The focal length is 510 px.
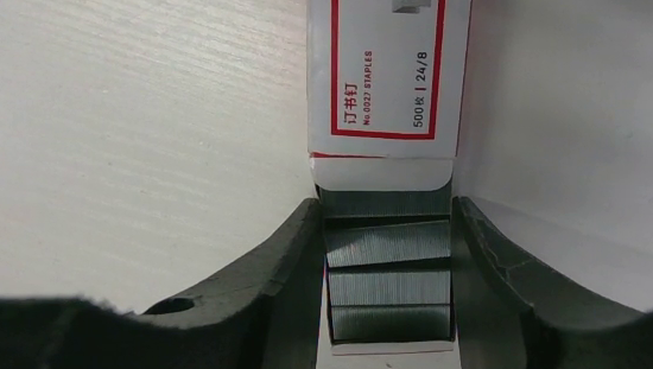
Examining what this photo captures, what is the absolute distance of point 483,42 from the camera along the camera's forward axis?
12.8 cm

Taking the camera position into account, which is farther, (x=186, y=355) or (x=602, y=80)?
(x=602, y=80)

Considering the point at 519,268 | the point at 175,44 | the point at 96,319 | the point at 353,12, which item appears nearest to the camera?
the point at 96,319

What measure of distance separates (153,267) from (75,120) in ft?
0.166

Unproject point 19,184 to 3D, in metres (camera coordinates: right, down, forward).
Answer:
(-0.090, 0.000, 0.165)

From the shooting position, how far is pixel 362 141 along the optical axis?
0.133 meters

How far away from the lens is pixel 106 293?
0.179 metres

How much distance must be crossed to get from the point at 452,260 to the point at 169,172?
85mm

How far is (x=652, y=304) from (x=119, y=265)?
17.1 centimetres

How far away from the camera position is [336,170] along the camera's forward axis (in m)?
0.139

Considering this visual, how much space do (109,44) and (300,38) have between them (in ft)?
0.168

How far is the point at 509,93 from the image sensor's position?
133 mm

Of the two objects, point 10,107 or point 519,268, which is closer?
point 519,268

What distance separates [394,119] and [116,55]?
7.7 centimetres

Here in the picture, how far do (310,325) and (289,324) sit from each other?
2.2cm

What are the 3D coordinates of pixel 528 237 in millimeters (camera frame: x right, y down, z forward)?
(62, 16, 151)

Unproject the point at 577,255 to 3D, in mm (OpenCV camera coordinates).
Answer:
(77, 22, 151)

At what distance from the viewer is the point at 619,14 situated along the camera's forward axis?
12.0 centimetres

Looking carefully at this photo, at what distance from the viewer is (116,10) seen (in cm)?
13.8

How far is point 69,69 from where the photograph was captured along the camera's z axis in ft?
0.482

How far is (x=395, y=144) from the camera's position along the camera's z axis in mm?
133

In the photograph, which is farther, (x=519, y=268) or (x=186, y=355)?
(x=519, y=268)

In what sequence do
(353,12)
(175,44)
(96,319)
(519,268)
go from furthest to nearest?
(175,44), (353,12), (519,268), (96,319)
